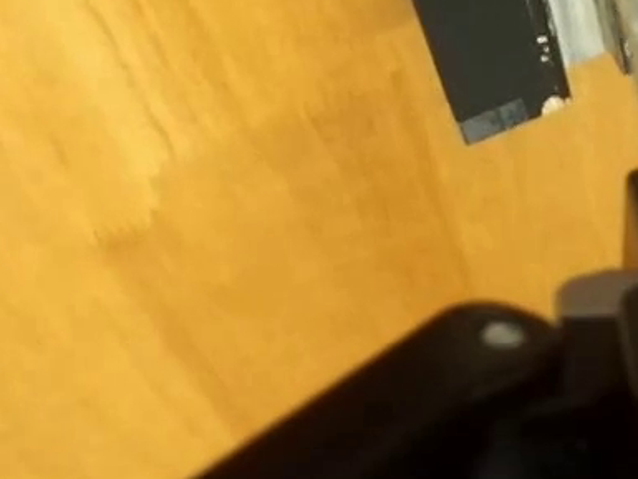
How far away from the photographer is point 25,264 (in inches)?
14.09

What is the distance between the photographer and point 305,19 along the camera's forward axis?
31.8 cm

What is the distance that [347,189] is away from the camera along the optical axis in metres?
0.361

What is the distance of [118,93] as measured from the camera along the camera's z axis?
1.060 ft

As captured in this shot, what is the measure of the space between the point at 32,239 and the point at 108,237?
0.020 metres

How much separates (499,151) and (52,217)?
128 mm

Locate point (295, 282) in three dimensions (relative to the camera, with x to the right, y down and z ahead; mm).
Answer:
(-6, 13, 385)

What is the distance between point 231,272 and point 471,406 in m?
0.269

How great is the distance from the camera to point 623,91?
1.168 ft

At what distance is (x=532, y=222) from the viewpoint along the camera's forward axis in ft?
1.270

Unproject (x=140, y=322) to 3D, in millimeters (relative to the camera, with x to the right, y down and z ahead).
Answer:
(-53, 24, 383)

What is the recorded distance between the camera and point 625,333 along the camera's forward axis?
0.121m

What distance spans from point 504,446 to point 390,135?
0.238 m

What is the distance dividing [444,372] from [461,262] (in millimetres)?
281

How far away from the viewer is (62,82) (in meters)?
0.318

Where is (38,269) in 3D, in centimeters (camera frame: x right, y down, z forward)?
(-7.7, 0.8, 36.0)

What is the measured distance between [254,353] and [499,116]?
0.158m

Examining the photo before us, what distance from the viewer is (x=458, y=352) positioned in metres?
0.118
